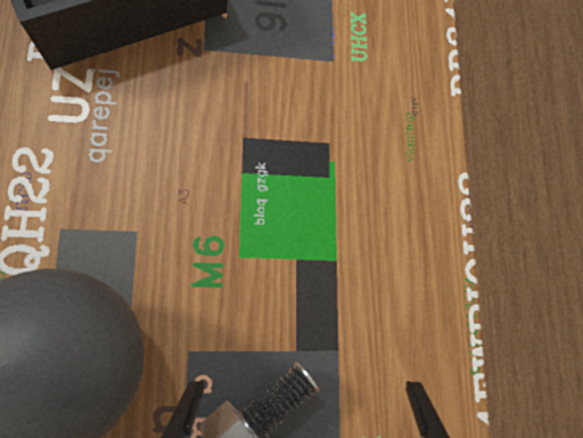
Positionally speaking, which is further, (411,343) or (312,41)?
(312,41)

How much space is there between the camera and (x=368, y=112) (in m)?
0.249

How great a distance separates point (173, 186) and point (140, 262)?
0.127 ft

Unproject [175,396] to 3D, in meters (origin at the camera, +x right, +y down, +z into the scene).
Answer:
(-0.050, 0.077, 0.204)

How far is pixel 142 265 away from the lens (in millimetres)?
214

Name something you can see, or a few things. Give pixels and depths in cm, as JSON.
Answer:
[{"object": "bolt", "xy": [262, 411], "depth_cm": 19.1}, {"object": "ball", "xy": [65, 355], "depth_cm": 14.3}]

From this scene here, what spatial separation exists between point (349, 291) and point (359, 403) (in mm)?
51

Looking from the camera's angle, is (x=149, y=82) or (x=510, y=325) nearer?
(x=149, y=82)

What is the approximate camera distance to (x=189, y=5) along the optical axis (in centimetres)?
23.0

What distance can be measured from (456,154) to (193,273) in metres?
0.150

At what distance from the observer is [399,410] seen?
0.217 metres

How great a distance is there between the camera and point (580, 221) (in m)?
1.247

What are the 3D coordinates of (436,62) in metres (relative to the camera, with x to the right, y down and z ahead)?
(0.081, -0.087, 0.262)

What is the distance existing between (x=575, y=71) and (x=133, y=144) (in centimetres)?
149.2

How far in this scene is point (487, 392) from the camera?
1107mm

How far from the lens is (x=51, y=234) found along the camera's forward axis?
211mm

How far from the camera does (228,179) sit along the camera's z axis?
229 millimetres
